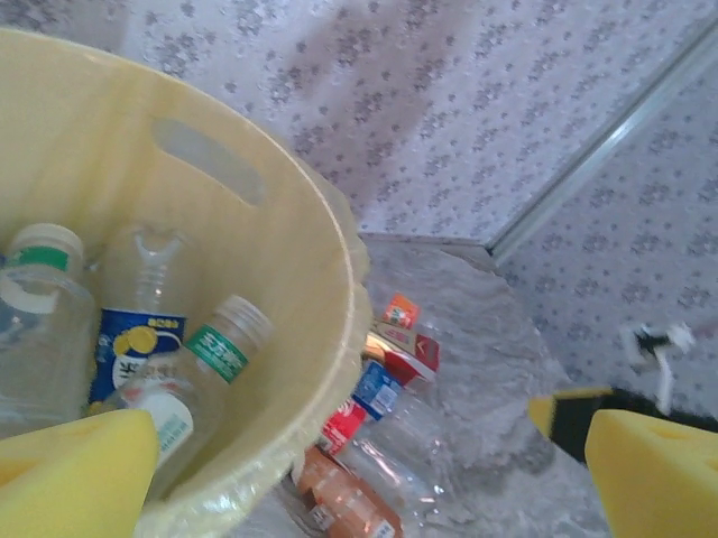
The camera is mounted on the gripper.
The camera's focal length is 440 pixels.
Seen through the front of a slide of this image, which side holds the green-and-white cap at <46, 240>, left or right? left
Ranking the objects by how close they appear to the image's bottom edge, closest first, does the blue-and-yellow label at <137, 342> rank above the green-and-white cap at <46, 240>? yes
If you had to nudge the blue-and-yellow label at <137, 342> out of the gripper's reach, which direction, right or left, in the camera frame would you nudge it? left
